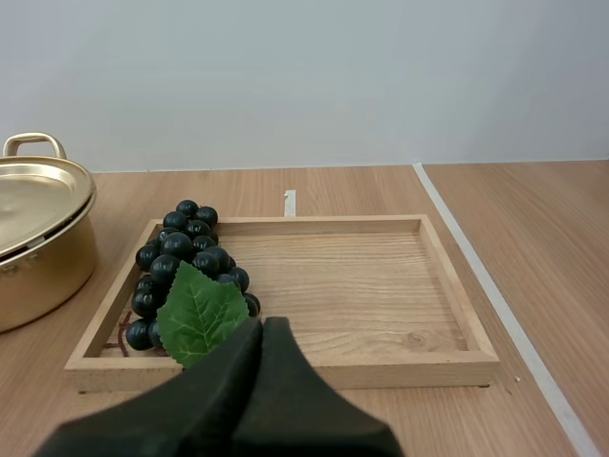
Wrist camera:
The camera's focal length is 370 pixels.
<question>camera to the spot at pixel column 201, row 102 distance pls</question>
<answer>It's 17.2 inches away.</answer>
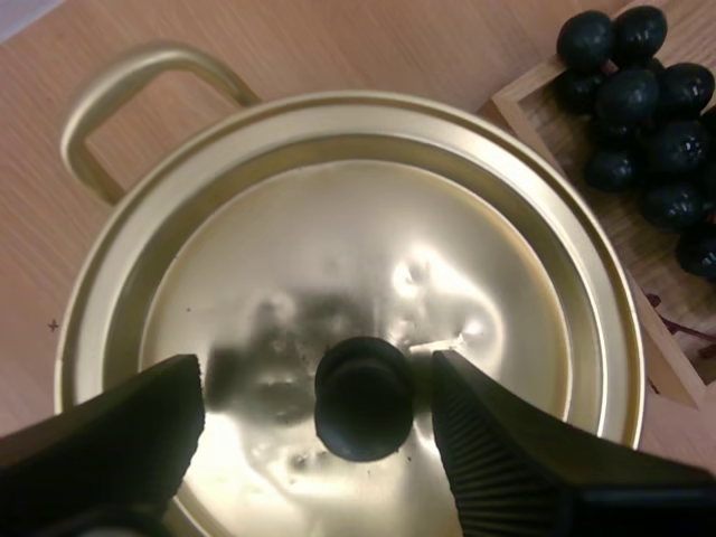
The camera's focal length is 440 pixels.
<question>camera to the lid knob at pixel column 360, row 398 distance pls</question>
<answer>It's 4.2 inches away.</answer>
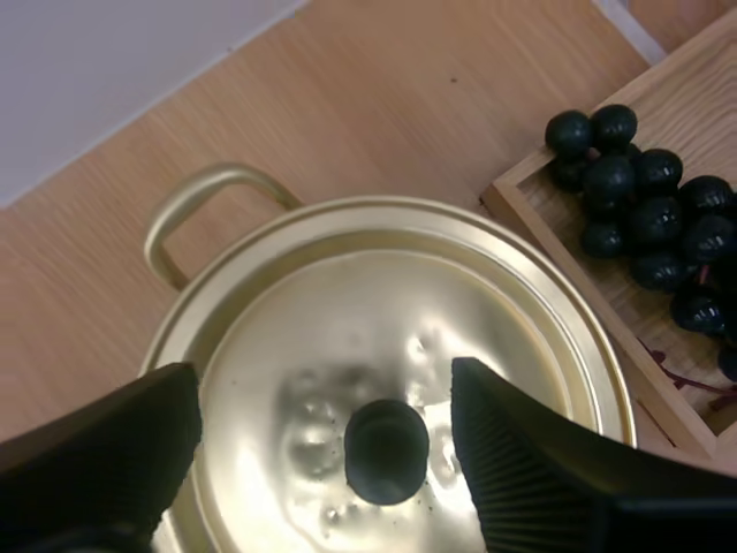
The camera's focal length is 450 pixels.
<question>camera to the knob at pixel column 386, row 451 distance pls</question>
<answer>It's 4.9 inches away.</answer>
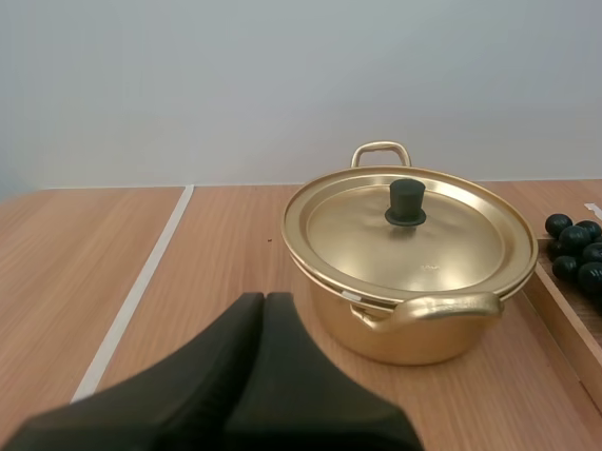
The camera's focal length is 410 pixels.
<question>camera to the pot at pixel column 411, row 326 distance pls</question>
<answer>It's 8.4 inches away.</answer>
